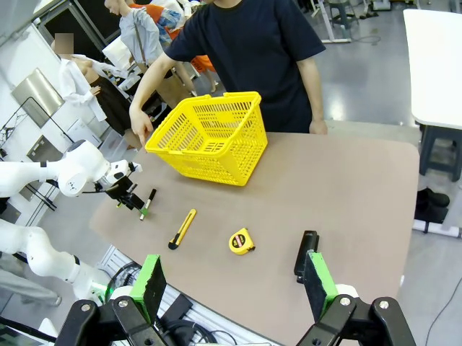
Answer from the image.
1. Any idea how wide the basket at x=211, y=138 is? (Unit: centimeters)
I'd estimate 40 cm.
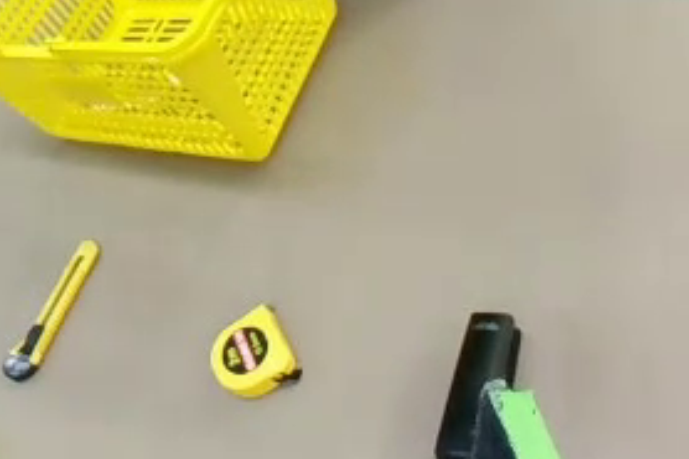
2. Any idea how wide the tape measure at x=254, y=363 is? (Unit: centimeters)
I'd estimate 6 cm.
